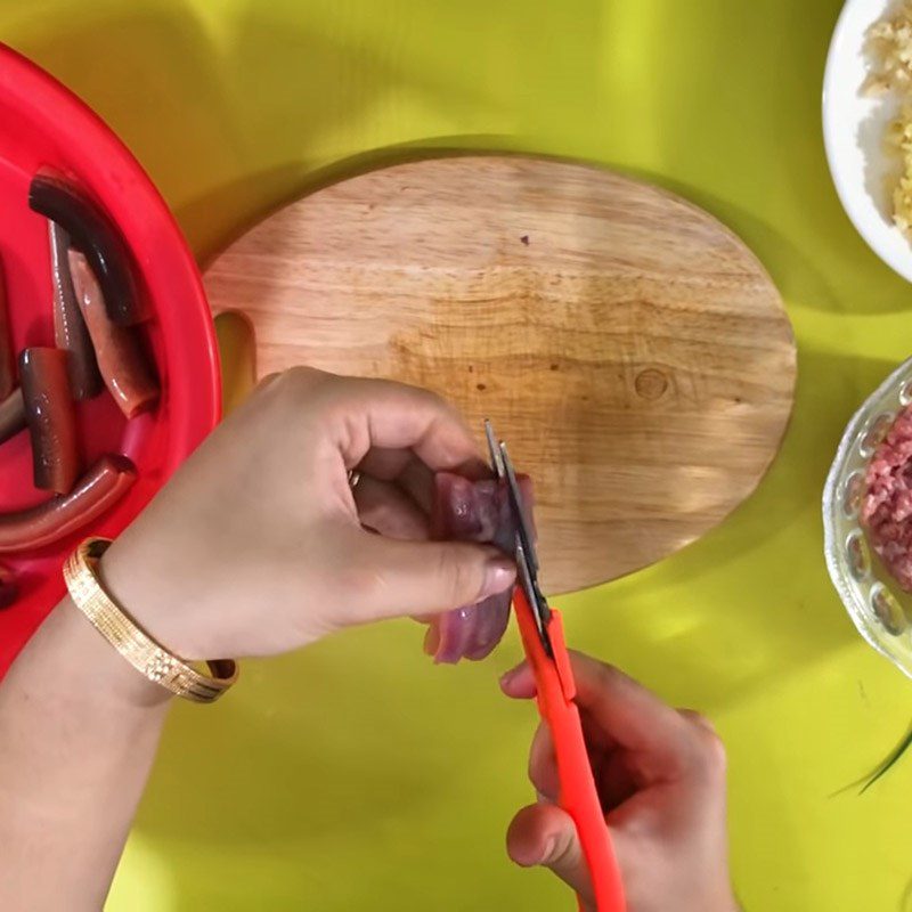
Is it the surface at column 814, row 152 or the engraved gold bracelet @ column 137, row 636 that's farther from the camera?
the surface at column 814, row 152
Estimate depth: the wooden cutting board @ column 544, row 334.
24.7 inches
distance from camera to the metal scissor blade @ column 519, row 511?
20.6 inches
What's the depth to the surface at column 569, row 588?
25.3 inches
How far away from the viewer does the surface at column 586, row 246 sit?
24.6 inches
